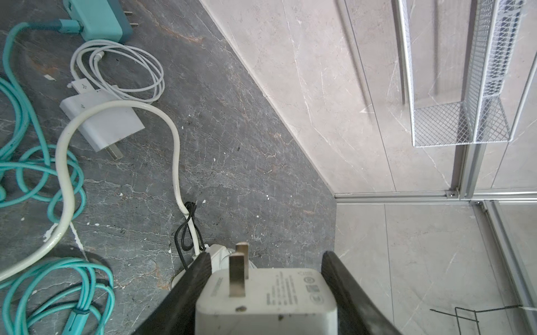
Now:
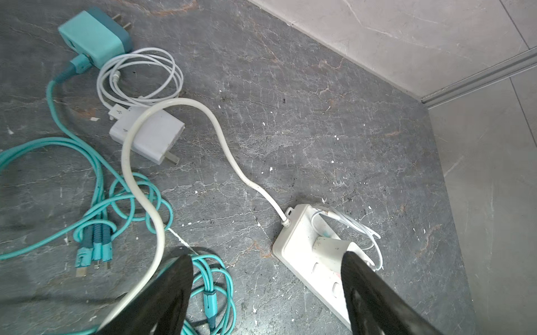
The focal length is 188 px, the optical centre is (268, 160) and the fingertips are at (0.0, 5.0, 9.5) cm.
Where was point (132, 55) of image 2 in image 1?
[124, 47]
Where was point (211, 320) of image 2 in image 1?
out of view
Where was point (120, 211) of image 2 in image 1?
[23, 182]
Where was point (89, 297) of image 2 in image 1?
out of view
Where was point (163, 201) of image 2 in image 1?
[80, 190]
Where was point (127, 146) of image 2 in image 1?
[77, 123]
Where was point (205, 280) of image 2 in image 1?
[83, 295]
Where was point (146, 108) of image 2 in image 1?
[116, 99]
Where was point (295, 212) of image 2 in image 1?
[210, 250]
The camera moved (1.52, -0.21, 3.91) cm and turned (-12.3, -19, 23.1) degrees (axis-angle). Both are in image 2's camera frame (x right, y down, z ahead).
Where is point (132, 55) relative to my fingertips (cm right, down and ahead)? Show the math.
Same point in image 1: (124, 47)
Lens distortion: small, but non-square pixels can throw off triangulation
Depth ≈ 21.7 cm
Right of the camera ≈ -15.7 cm
Down from the camera ≈ -11.3 cm
Offset = (right, down, depth) - fingertips = (-15.7, -11.3, 21.7) - (0.0, 5.0, 9.5) = (-15.7, -16.3, 12.2) cm
Between the fingers? no
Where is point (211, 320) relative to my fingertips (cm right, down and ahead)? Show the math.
Same point in image 1: out of view, so can't triangulate
Depth ≈ 20.1 cm
Right of the camera ≈ -6.0 cm
Down from the camera ≈ 16.1 cm
Offset = (right, down, depth) - fingertips = (-6.0, 16.1, 20.1) - (0.0, 5.0, 9.5) = (-6.0, 11.1, 10.6) cm
Between the fingers? no
